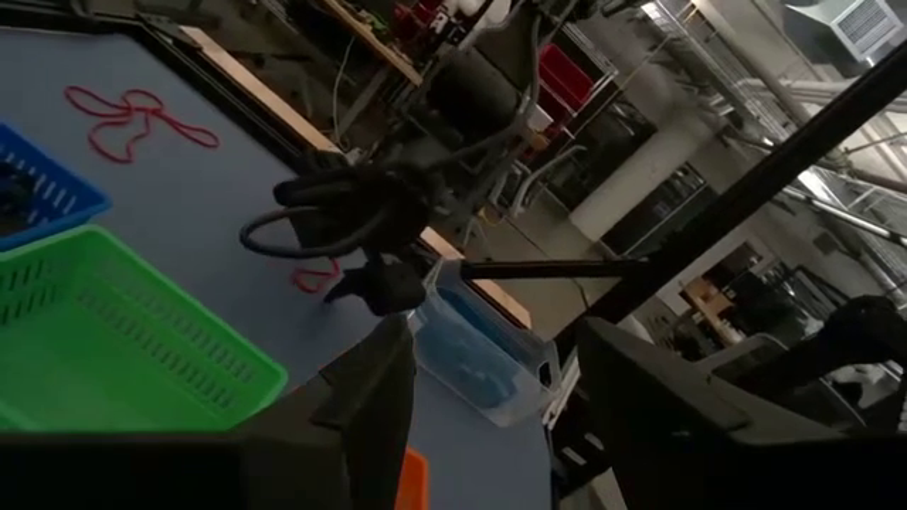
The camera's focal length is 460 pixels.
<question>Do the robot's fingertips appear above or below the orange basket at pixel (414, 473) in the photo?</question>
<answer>The robot's fingertips appear above the orange basket at pixel (414, 473) in the photo.</answer>
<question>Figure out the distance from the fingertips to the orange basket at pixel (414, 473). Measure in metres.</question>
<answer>About 0.250 meters from the orange basket at pixel (414, 473).</answer>
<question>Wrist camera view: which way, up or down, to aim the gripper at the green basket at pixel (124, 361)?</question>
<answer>Move the hand down.</answer>
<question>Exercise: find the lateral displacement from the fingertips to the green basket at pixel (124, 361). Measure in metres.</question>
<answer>It's 0.221 meters to the left.</answer>
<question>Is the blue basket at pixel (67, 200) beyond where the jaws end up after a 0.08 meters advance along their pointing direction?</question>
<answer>Yes</answer>
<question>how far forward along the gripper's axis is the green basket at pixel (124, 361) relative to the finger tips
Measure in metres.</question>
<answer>0.150 meters from the fingertips.</answer>
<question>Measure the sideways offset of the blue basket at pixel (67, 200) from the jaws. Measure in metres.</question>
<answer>That's 0.263 meters to the left.</answer>
